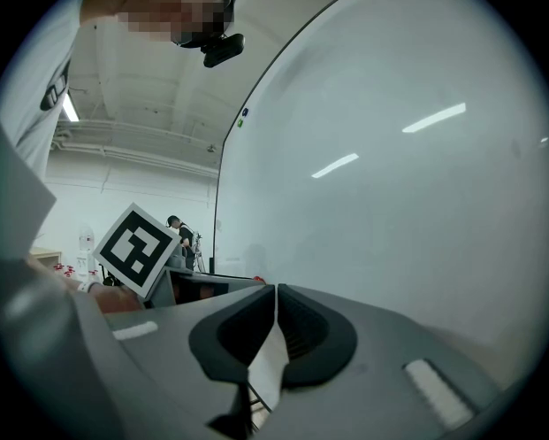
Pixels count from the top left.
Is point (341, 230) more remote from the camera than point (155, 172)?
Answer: Nope.
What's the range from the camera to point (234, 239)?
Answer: 30.5 centimetres.
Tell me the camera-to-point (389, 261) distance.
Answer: 6.6 centimetres.
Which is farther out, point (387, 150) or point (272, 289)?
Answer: Point (272, 289).
